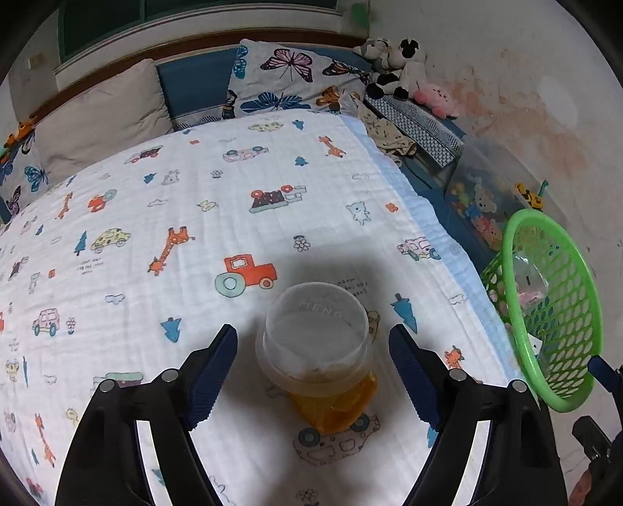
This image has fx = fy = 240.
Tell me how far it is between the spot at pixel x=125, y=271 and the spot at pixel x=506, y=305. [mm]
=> 351 millimetres
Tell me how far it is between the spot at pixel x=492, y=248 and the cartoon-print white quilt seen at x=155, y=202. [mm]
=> 819 millimetres
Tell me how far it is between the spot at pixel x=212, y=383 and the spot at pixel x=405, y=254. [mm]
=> 176 millimetres
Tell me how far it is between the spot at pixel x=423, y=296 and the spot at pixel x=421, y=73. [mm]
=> 1112 millimetres
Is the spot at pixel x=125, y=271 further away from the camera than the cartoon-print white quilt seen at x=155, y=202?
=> no
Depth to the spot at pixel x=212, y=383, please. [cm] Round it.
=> 8 centimetres
